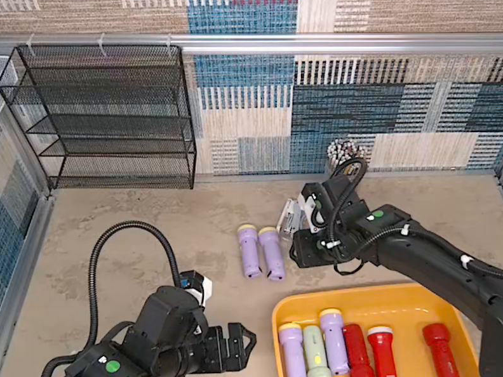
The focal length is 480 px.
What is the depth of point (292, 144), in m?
1.194
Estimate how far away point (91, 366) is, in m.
0.540
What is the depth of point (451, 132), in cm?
117.6
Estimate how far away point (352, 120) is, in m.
1.143
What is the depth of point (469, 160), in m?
1.234
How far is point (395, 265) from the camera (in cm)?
64.6
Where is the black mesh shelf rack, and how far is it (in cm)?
(94, 112), 111.0 cm
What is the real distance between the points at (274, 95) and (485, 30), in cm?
44.7
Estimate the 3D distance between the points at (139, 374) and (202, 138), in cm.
72.6
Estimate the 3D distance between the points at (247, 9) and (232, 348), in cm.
63.6
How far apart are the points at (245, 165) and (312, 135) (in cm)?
18.7
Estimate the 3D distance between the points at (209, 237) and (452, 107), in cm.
63.8
